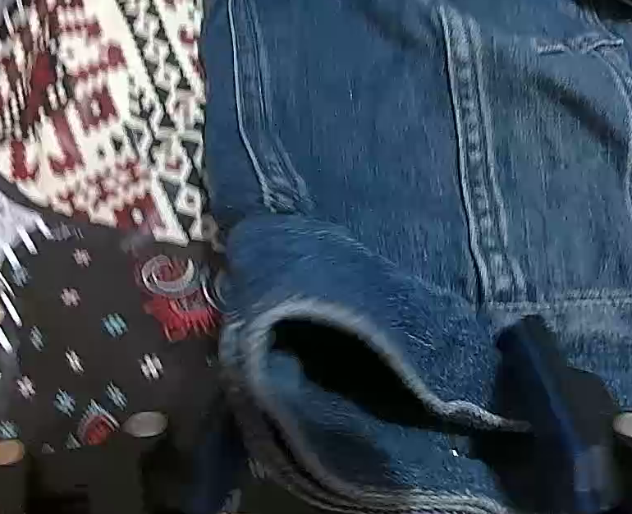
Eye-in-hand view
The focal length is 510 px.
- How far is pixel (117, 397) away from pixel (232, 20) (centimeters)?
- 15.3 centimeters
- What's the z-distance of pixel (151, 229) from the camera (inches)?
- 7.0 inches
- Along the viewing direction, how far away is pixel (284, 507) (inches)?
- 4.6 inches
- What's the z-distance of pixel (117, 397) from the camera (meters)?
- 0.138 meters
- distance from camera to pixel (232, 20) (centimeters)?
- 19.6 centimeters
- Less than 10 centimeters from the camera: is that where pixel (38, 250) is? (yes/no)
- no
